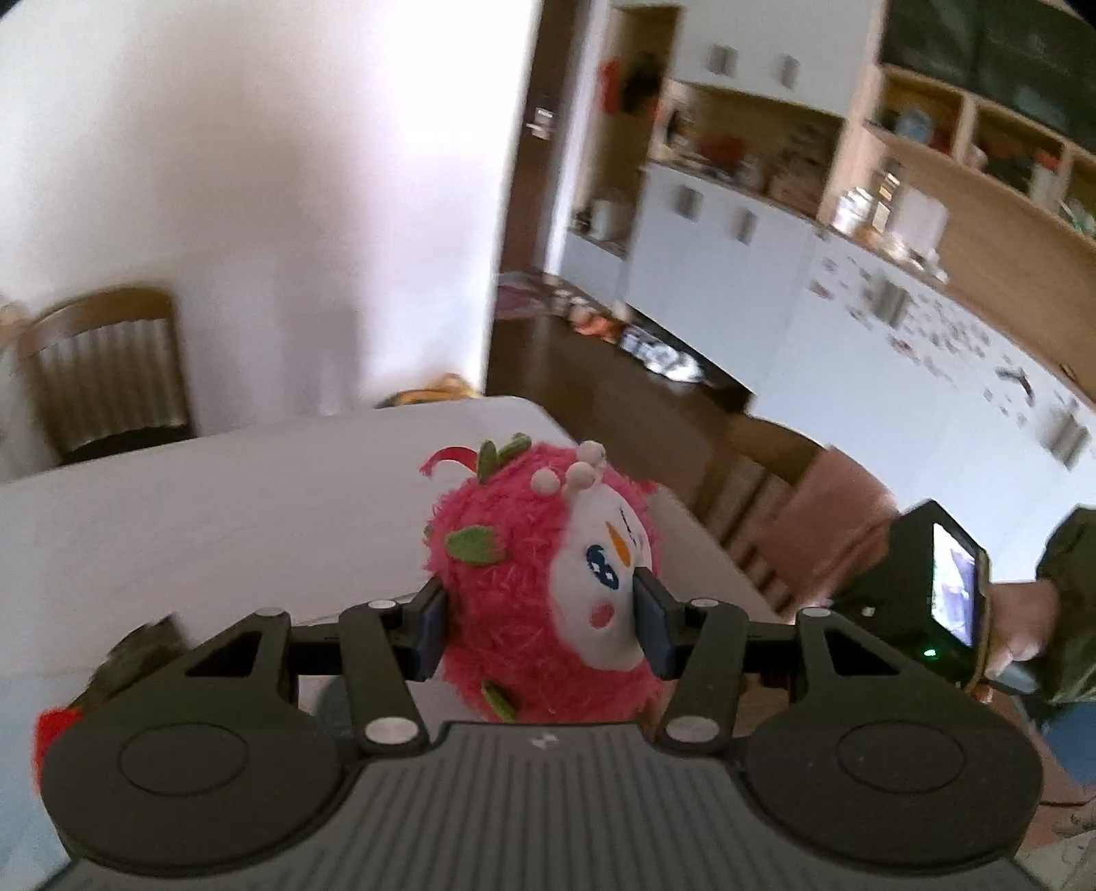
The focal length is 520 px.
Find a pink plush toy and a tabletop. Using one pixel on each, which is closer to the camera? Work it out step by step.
Pink plush toy: pixel (542, 583), depth ≈ 12.0 cm
Tabletop: pixel (205, 508), depth ≈ 45.5 cm
Compare the depths: 12.0 < 45.5
Answer: pink plush toy
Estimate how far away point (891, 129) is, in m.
1.268
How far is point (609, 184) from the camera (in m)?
2.688
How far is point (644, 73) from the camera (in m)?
2.230
